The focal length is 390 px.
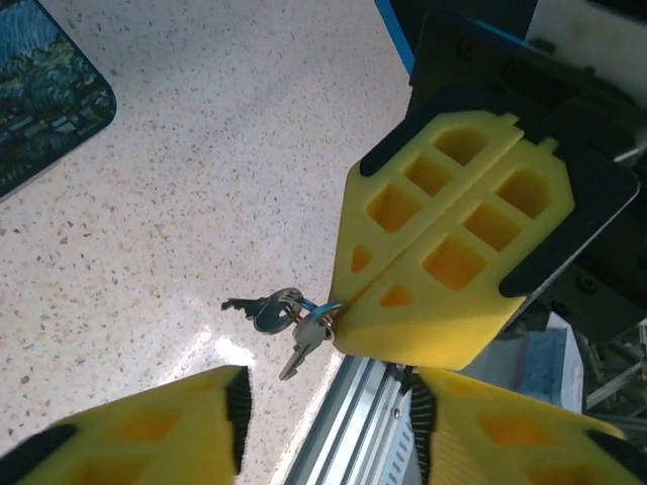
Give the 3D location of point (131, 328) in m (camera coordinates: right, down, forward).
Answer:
(-0.113, 0.051, 0.230)

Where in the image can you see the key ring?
(327, 311)

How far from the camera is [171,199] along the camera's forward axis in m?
0.260

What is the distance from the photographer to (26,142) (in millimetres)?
141

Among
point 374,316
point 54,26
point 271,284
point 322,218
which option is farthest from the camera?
point 322,218

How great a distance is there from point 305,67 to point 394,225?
33.4 cm

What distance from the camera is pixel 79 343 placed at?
0.209 metres

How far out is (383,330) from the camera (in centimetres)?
8.4

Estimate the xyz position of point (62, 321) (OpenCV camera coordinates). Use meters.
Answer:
(-0.137, 0.042, 0.204)

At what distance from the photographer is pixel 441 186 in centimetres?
9.5

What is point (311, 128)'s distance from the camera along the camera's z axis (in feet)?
1.244

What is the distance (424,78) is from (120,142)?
0.193m

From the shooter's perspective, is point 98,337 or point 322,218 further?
point 322,218

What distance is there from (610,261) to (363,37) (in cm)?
44.3

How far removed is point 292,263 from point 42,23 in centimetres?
22.6

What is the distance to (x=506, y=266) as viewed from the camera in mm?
82

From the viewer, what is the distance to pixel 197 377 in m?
0.083

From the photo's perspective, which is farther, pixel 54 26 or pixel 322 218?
pixel 322 218
